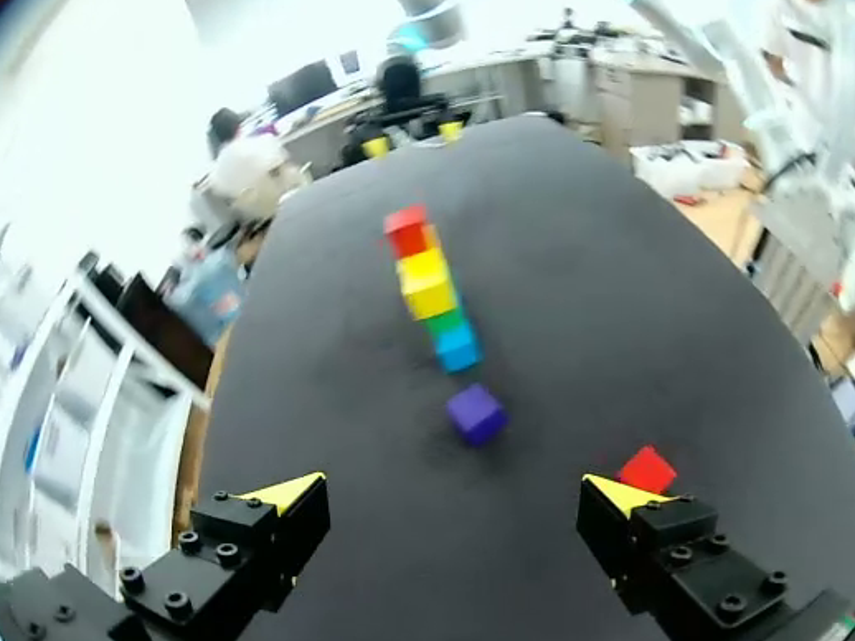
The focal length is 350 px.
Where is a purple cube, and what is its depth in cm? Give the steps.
Position in the image: (474, 415)
Edges: (455, 395), (494, 433)
Apparent span = √((494 - 455)² + (433 - 395)²) = 54 px
Real span ≈ 4.2 cm
Distance from the camera = focal length × real span / apparent span = 350 × 4.2 / 54 = 27.2 cm
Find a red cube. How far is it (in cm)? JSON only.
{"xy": [647, 468], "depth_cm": 19.4}
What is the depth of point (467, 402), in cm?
26.1
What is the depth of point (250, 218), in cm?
187.2
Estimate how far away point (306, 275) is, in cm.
48.9
